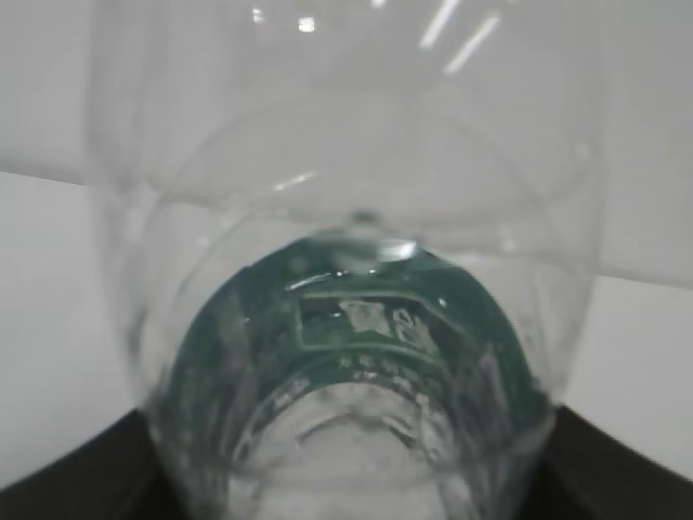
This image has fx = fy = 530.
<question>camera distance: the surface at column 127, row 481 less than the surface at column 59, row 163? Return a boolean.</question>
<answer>True</answer>
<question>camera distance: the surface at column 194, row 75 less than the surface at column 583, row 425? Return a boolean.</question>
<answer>False</answer>
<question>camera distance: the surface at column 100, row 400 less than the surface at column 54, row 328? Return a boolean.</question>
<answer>True</answer>
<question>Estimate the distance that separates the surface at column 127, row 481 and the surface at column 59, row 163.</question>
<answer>Approximately 65.8 cm</answer>
